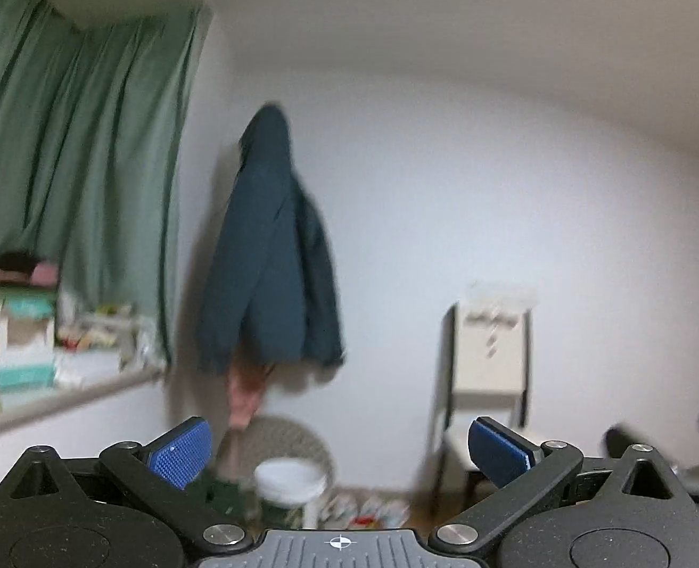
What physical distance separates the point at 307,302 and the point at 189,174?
671 mm

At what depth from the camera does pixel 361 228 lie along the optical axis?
1.693 meters

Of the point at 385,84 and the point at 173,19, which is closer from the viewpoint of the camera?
the point at 173,19

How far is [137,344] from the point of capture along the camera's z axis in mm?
1108

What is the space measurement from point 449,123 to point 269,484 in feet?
5.536

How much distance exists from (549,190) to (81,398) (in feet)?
6.680

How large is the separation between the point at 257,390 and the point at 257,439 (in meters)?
0.313

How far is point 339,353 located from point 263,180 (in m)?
0.696

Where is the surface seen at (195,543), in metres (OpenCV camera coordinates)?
(-0.027, 0.045, 0.057)

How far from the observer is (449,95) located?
1781mm

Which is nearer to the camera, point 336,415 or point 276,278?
point 276,278

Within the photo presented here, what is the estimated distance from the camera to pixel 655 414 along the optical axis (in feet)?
5.713

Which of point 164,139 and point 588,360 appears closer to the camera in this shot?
point 164,139

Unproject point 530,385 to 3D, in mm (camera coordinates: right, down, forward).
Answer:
(833, 446, 1695)

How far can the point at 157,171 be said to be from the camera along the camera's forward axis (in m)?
1.187

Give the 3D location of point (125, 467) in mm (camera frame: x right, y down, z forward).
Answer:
(-54, 43, 80)

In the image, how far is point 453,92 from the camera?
5.857 ft

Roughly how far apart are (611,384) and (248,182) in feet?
6.304

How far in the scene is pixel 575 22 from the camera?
1.153m

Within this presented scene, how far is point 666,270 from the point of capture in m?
1.820

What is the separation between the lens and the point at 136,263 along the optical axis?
3.710 feet
